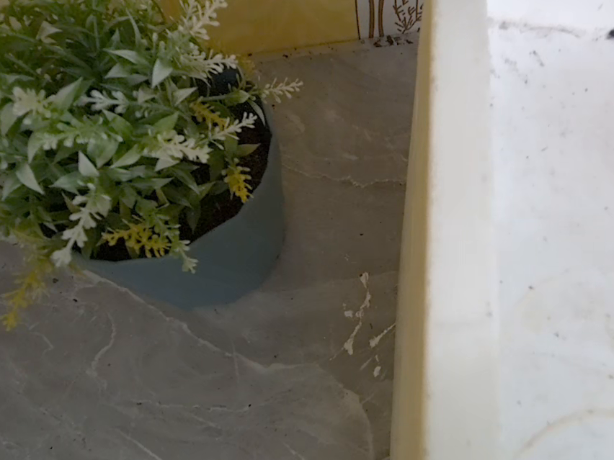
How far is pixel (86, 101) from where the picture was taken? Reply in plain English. Roughly 249 millimetres.
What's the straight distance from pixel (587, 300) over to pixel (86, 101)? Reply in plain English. About 224 millimetres apart.
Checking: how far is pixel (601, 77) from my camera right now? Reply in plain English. Its depth is about 143 millimetres.
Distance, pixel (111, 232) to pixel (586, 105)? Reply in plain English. 210 millimetres or so.
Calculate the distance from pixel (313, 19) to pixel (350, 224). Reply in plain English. Just about 201 millimetres.
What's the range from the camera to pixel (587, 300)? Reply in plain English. Roughly 114 millimetres from the viewpoint.
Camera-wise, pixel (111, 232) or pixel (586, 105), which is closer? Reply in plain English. The closer one is pixel (586, 105).
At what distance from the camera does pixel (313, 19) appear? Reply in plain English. Approximately 487 millimetres.
